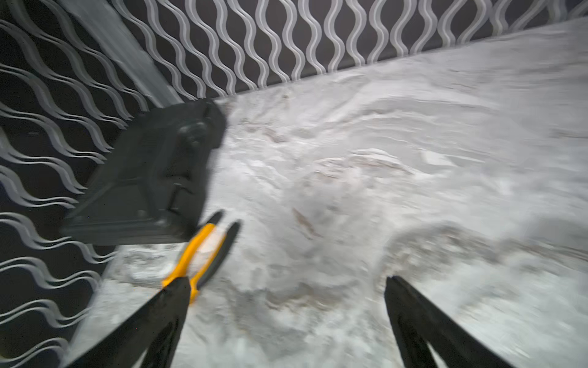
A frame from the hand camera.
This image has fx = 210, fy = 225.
Relative to the end effector, the black case seen at x=149, y=178 falls on the left.
